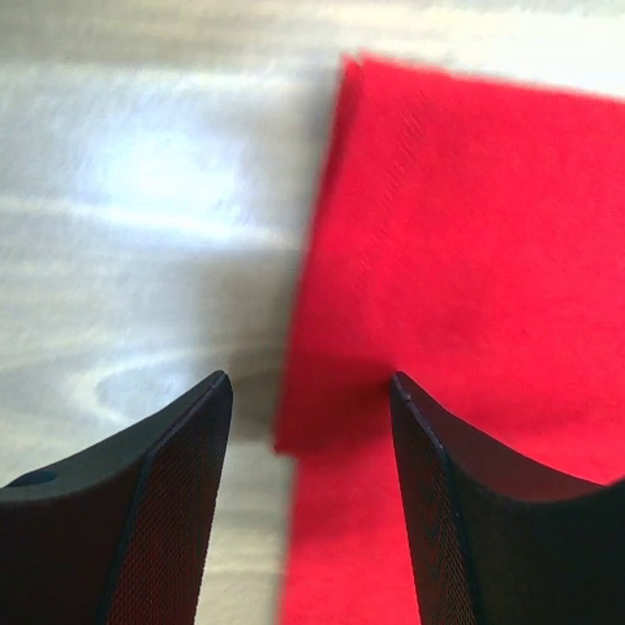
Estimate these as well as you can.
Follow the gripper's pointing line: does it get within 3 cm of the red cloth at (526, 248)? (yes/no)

No

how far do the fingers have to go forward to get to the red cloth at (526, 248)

3.0 cm

